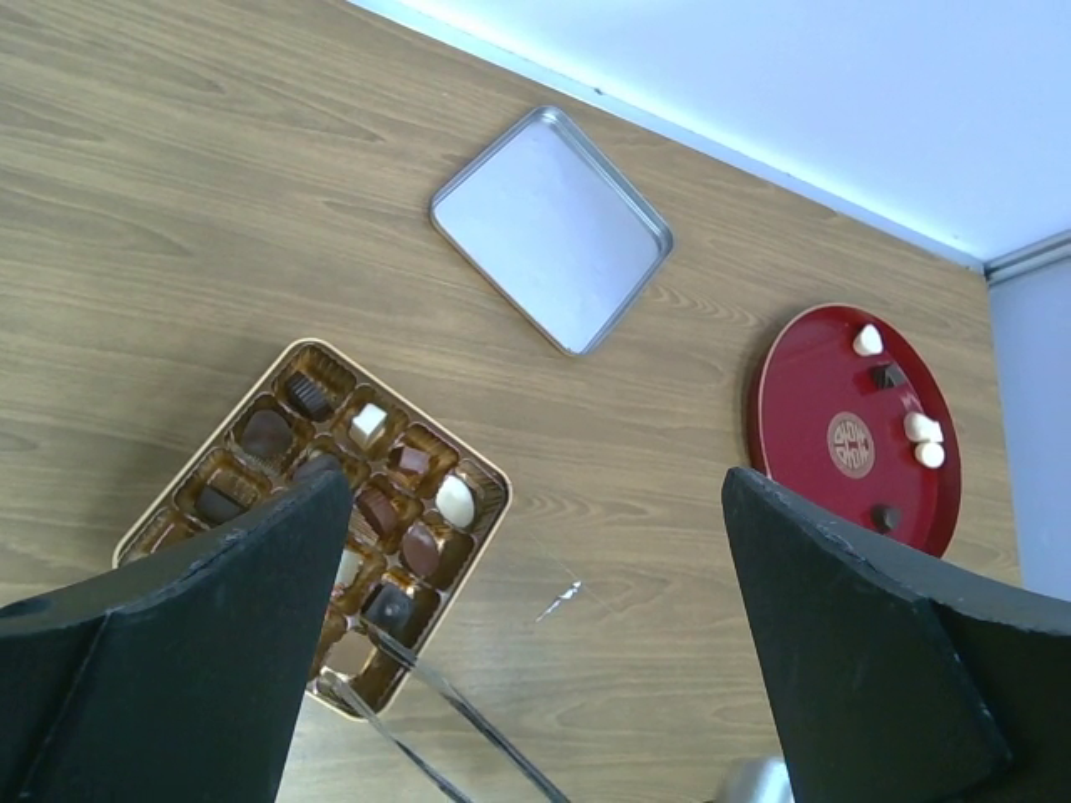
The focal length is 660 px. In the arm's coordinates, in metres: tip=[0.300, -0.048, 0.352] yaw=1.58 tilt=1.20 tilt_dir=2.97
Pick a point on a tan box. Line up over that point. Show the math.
Tan box: pixel (407, 547)
Going straight down, the gripper lands at: (332, 556)
Gap right in the image ≈ 0.044 m
Gap up in the image ≈ 0.006 m
Image right, in the arm's axes = (cos(yaw), sin(yaw)) = (cos(1.58), sin(1.58)) = (-0.009, 1.000)
Image up, in the arm's axes = (-sin(yaw), cos(yaw)) = (-1.000, -0.009)
Move = gap right · image right + gap up · image up = 0.044 · (-0.009, 1.000) + 0.006 · (-1.000, -0.009) = (-0.006, 0.044) m
Goal = tip + move = (0.300, -0.048) + (-0.006, 0.044) = (0.294, -0.004) m
Distance to move = √((-0.006)² + 0.044²) = 0.044 m
Already lined up (within 0.02 m)? 0.044 ≥ 0.02, so no
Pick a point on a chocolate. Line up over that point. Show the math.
Chocolate: pixel (307, 397)
Going straight down, the gripper lands at: (332, 556)
Gap right in the image ≈ -0.029 m
Gap up in the image ≈ 0.102 m
Image right, in the arm's axes = (cos(yaw), sin(yaw)) = (cos(1.58), sin(1.58)) = (-0.009, 1.000)
Image up, in the arm's axes = (-sin(yaw), cos(yaw)) = (-1.000, -0.009)
Move = gap right · image right + gap up · image up = -0.029 · (-0.009, 1.000) + 0.102 · (-1.000, -0.009) = (-0.102, -0.030) m
Goal = tip + move = (0.300, -0.048) + (-0.102, -0.030) = (0.198, -0.078) m
Distance to move = √((-0.102)² + (-0.030)²) = 0.106 m
Already lined up (within 0.02 m)? 0.106 ≥ 0.02, so no
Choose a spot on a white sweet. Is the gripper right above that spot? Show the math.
White sweet: pixel (456, 502)
Going straight down, the gripper lands at: (332, 556)
Gap right in the image ≈ 0.077 m
Gap up in the image ≈ 0.038 m
Image right, in the arm's axes = (cos(yaw), sin(yaw)) = (cos(1.58), sin(1.58)) = (-0.009, 1.000)
Image up, in the arm's axes = (-sin(yaw), cos(yaw)) = (-1.000, -0.009)
Move = gap right · image right + gap up · image up = 0.077 · (-0.009, 1.000) + 0.038 · (-1.000, -0.009) = (-0.039, 0.077) m
Goal = tip + move = (0.300, -0.048) + (-0.039, 0.077) = (0.261, 0.029) m
Distance to move = √((-0.039)² + 0.077²) = 0.086 m
Lined up (within 0.02 m)? 0.086 ≥ 0.02, so no
